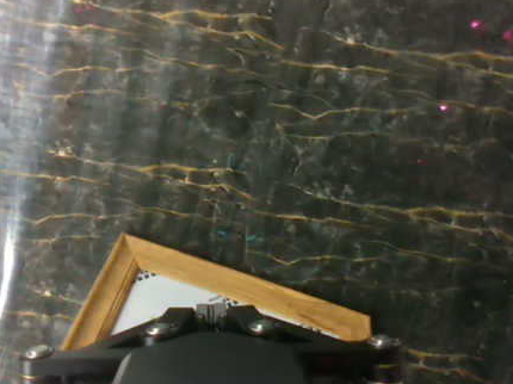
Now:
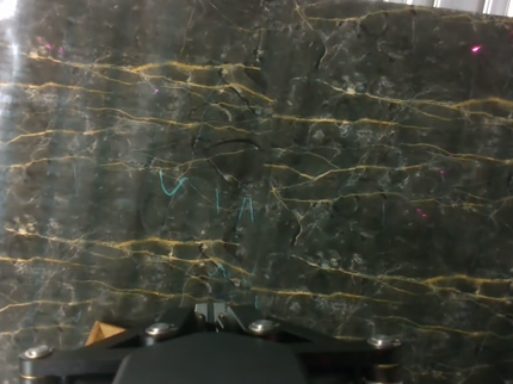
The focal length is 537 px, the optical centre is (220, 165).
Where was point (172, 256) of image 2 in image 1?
[187, 181]
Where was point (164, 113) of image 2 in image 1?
[186, 55]
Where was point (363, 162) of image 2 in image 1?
[357, 105]
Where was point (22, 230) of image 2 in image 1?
[61, 152]
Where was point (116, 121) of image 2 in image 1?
[144, 60]
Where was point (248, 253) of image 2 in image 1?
[253, 181]
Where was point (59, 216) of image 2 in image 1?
[93, 141]
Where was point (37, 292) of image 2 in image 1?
[72, 206]
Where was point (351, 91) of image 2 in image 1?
[350, 41]
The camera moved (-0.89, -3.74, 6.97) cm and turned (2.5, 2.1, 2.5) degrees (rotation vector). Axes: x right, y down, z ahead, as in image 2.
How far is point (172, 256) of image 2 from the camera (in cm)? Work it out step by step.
In image 1: (187, 181)
Lens distortion: small
Without the rotation = (187, 181) rotated by (-2.5, -2.1, -2.5) degrees = (168, 206)
Shift in y = 206 - 256 = -50 px
Pixels from centre = 206 - 165 = 41 px
Depth = (focal length * move down - pixels from centre * move ahead) / shift = (537 * (-3.74) - 41 * 6.97) / (-50) = (-2008.38 - 285.77) / (-50) = -2294.15 / (-50) = 45.9 cm
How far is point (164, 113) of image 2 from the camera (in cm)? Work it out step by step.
In image 1: (186, 55)
Lens distortion: small
Without the rotation = (186, 55) rotated by (-2.5, -2.1, -2.5) degrees = (162, 81)
Shift in y = 81 - 113 = -32 px
Pixels from centre = 81 - 165 = -84 px
Depth = (focal length * move down - pixels from centre * move ahead) / shift = (537 * (-3.74) - (-84) * 6.97) / (-32) = (-2008.38 - (-585.48)) / (-32) = -1422.9 / (-32) = 44.5 cm
